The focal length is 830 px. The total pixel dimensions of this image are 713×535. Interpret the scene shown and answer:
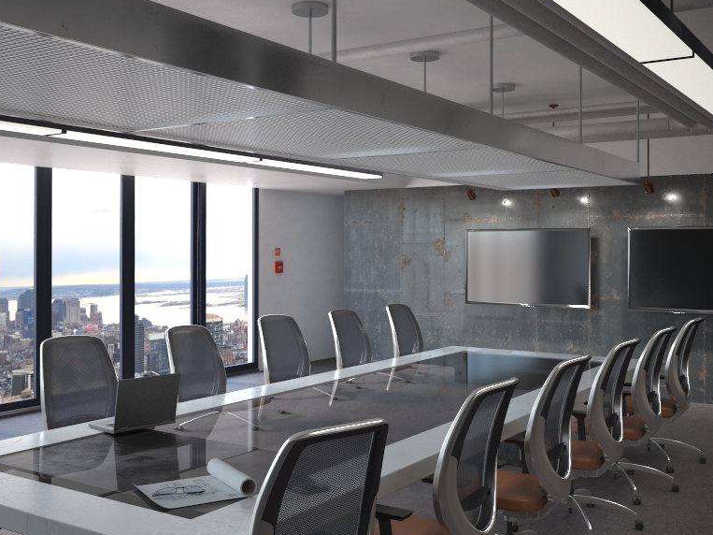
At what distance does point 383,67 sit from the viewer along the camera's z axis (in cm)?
752

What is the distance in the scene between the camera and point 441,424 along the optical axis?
450 cm

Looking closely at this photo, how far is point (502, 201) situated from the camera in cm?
1048

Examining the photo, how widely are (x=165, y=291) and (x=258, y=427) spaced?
6173mm

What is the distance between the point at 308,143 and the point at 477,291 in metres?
6.04

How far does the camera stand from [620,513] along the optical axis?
5359mm

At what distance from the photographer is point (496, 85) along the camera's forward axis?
8.25 meters

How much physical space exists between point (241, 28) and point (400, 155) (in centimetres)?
171

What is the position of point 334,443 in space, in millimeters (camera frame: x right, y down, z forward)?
(-70, 547, 2590)

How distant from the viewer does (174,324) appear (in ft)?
34.1

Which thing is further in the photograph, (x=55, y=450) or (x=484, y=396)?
(x=55, y=450)

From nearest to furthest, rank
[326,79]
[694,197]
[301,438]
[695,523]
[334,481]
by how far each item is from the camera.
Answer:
[301,438]
[334,481]
[326,79]
[695,523]
[694,197]

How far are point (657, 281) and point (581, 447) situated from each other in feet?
15.3

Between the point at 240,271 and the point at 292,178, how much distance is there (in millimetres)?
2062

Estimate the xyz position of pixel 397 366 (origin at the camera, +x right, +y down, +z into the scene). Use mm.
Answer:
(333, 798, 6746)

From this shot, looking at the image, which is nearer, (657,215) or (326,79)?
(326,79)

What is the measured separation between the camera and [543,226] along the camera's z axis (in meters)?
10.2

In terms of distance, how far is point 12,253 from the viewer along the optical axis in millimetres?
8474

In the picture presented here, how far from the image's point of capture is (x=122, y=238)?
9655 mm

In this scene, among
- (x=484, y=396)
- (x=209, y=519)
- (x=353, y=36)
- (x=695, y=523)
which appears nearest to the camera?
(x=209, y=519)

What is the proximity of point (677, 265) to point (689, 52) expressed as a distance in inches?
255

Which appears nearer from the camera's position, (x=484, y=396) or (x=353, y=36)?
(x=484, y=396)

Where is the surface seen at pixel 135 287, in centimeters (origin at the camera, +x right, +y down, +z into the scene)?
(-263, 24, 984)
